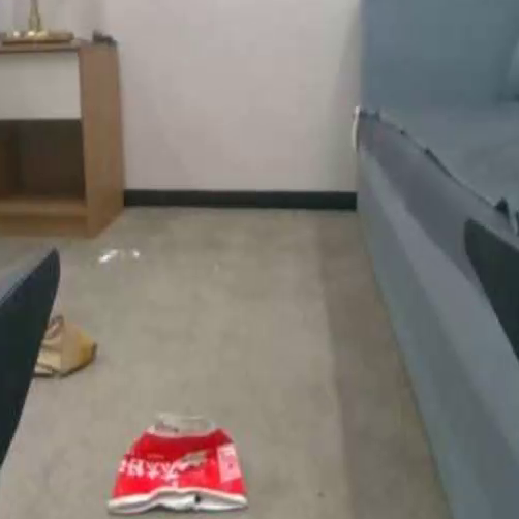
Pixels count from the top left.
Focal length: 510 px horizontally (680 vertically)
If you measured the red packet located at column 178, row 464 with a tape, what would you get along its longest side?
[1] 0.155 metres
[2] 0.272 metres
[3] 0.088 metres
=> 1
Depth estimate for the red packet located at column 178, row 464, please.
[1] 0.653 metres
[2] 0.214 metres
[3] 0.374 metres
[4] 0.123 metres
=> 1
